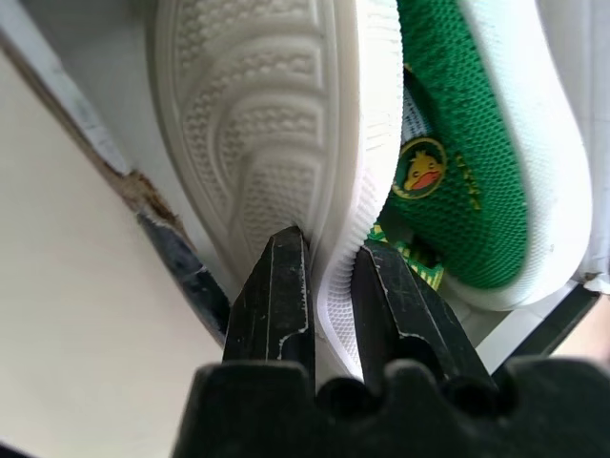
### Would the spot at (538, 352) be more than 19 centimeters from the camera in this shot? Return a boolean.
false

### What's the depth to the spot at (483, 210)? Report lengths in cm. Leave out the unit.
12

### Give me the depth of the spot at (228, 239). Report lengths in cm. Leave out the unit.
11

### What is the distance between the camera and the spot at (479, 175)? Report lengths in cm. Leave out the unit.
11

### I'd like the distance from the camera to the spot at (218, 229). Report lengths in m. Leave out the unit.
0.11

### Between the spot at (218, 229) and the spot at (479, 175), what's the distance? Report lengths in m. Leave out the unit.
0.08

